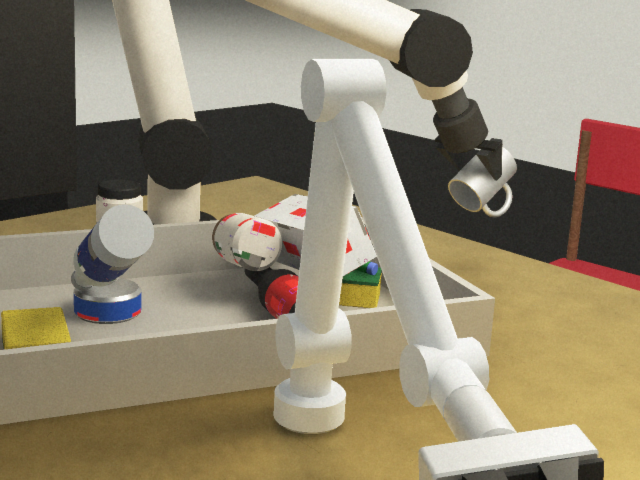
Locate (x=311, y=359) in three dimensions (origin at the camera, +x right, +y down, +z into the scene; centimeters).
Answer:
(-0.9, 12.0, 107.8)

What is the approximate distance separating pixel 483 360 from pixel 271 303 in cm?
44.4

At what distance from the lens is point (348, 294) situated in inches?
56.69

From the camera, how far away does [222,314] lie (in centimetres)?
139.5

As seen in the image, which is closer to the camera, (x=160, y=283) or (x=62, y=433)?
(x=62, y=433)

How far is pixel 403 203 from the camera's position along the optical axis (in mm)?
969

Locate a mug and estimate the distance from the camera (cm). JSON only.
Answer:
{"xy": [482, 185], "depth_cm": 173.9}

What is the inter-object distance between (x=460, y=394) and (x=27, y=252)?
75.6 centimetres

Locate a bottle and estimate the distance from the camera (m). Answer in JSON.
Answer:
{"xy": [112, 247], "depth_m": 1.141}

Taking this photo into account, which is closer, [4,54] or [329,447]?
[329,447]

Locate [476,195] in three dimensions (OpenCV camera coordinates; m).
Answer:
(0.262, -0.074, 1.800)

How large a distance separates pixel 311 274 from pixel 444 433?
0.737ft

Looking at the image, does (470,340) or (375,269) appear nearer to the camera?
(470,340)

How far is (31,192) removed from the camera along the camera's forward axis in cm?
156.5

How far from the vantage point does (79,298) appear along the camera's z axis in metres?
1.34

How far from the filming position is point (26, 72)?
1512 mm

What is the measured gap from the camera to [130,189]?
5.000 feet

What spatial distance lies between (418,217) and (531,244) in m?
0.58

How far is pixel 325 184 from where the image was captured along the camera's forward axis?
1009 mm
